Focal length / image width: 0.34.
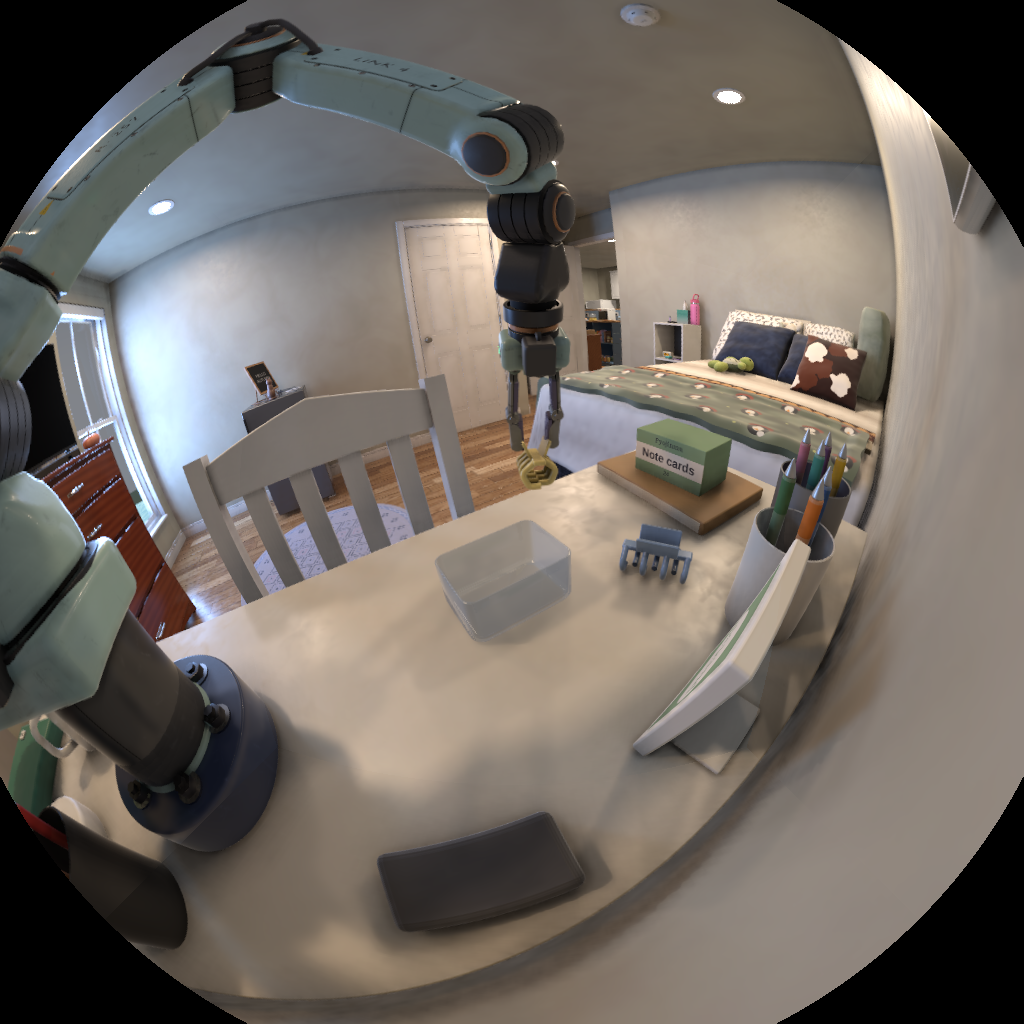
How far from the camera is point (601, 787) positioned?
0.517 ft

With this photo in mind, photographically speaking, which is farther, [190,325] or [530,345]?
[190,325]

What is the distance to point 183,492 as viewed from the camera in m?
2.039

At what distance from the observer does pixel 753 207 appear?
142.0 cm

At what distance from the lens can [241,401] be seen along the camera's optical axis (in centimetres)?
210.4

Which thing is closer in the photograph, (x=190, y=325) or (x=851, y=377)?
(x=851, y=377)

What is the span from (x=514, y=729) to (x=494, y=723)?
0.015m

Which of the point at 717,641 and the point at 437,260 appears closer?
the point at 717,641

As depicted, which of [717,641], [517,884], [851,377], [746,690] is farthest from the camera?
[851,377]

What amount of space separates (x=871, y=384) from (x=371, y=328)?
11.623 ft

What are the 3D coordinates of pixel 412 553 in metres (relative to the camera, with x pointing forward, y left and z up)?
(0.383, 0.113, -0.047)

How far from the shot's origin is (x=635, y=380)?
1345 millimetres

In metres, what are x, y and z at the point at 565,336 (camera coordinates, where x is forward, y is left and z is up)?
(0.243, -0.041, 0.136)

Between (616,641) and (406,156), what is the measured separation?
292.3cm

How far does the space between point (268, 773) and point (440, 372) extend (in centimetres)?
319.2

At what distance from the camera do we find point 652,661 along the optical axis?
23.1cm

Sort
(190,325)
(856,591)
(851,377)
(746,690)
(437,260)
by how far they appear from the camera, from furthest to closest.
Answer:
(437,260) > (190,325) > (851,377) > (856,591) > (746,690)

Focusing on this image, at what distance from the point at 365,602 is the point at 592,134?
113.41 inches

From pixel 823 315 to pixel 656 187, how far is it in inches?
73.12

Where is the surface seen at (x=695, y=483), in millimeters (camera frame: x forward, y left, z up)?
(384, -224, 35)

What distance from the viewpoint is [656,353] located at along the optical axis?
262.7 centimetres

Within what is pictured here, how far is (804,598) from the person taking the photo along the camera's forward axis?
0.607 ft

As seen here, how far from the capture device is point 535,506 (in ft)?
1.450
